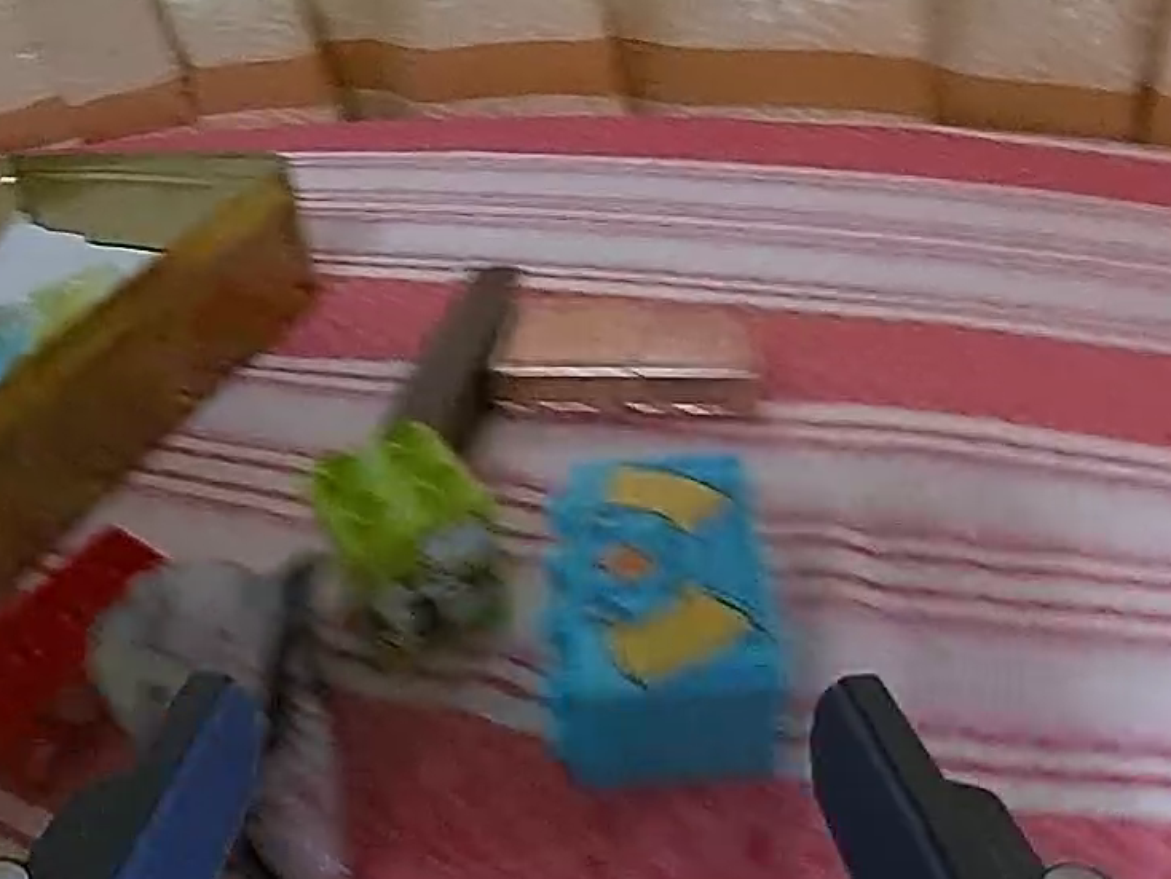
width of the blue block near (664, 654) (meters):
0.042
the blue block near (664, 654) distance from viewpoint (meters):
0.166
